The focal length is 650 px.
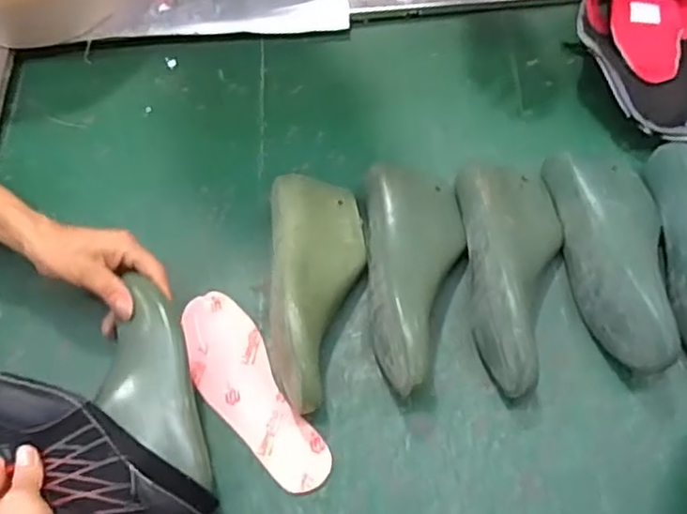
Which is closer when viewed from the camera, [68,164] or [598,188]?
[598,188]

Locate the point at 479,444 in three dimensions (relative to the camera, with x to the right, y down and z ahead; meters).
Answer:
(0.123, 0.170, 0.587)

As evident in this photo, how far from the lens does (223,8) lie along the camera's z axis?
2.708ft

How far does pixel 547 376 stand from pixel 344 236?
23.7 centimetres

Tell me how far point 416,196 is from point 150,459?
35.2 centimetres

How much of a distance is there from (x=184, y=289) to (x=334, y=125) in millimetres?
259

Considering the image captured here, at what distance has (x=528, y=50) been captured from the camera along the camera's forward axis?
0.78 metres

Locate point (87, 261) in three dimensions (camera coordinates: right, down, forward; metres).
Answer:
(-0.233, 0.004, 0.588)

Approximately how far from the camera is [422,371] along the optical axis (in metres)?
0.56

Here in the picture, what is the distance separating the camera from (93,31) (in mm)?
812

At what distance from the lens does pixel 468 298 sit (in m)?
0.64

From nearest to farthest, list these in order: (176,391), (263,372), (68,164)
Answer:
1. (176,391)
2. (263,372)
3. (68,164)

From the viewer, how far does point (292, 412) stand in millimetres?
609

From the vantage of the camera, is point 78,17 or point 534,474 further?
point 78,17

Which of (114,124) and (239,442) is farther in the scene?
(114,124)

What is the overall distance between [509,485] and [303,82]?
0.50m

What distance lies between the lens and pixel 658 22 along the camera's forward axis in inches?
29.35

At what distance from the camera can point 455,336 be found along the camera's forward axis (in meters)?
0.64

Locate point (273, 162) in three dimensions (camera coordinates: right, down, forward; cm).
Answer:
(-8.1, -10.9, 74.4)

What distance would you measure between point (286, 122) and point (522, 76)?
0.28m

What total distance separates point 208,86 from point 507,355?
1.593 ft

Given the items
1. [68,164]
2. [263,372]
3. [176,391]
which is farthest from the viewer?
[68,164]

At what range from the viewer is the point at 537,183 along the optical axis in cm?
68.7
